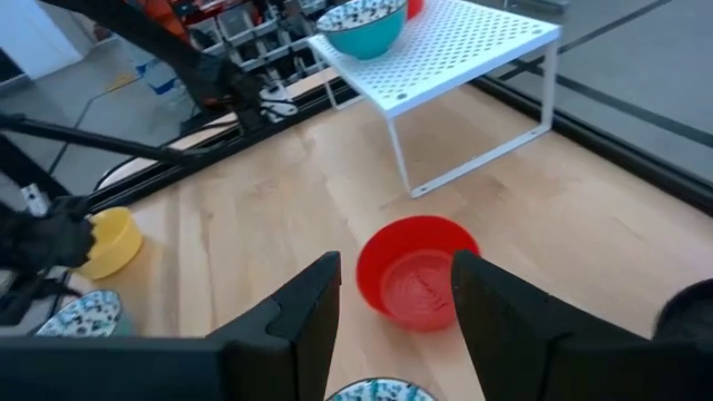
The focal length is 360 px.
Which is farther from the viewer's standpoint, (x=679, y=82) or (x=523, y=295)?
(x=679, y=82)

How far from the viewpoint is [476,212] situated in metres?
0.420

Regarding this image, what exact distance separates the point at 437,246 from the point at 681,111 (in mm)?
1843

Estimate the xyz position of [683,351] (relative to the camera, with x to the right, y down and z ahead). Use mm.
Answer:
(34, 15, 37)

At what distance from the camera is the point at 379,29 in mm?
428

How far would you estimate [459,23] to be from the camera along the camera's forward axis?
47.3cm

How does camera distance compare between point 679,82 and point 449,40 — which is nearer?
point 449,40

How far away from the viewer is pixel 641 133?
5.102ft

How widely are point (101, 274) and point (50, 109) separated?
4.836 meters

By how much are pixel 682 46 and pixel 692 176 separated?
2230mm

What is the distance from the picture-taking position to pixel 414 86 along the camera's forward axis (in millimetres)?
390

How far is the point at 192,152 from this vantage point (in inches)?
26.40

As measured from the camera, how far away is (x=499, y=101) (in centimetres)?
56.0

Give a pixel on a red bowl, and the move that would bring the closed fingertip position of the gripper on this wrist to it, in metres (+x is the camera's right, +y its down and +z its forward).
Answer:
(418,273), offset (0.053, 0.056, 0.272)

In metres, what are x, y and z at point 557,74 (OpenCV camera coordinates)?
(1.137, -0.737, 2.043)

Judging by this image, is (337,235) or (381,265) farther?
(337,235)

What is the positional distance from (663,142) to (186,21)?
2.436 metres

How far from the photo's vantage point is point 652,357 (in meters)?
0.041
